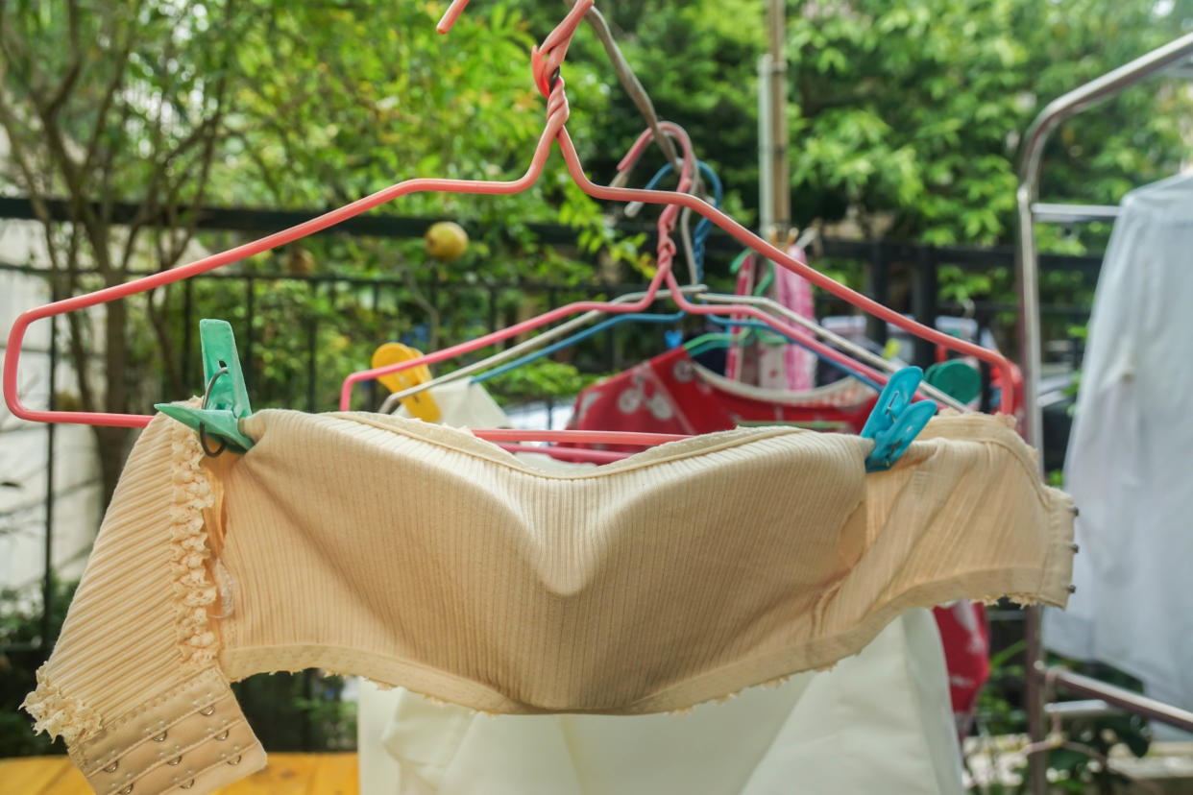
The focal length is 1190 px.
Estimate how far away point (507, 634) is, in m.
0.50
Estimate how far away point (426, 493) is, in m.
0.49
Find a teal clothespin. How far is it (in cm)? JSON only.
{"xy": [217, 393], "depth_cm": 49.2}
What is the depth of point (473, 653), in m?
0.51
